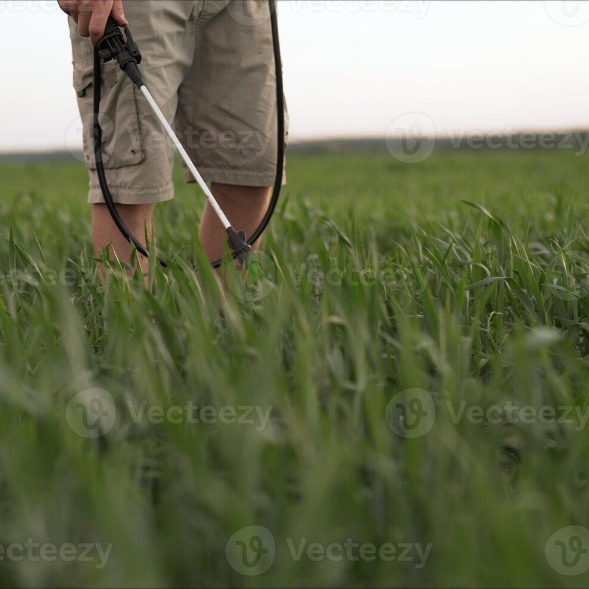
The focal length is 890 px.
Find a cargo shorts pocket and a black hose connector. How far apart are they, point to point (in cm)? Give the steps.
Cargo shorts pocket: at (109, 116), depth ≈ 175.7 cm
Black hose connector: at (121, 50), depth ≈ 162.5 cm
Difference across the image ≈ 10.0 cm
Depth difference = 175.7 − 162.5 = 13.2 cm
Total distance = √(difference across the image² + depth difference²) = √(10.0² + 13.2²) = 16.6 cm
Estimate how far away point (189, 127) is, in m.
1.96
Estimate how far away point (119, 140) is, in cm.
174.5
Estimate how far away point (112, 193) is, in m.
1.76
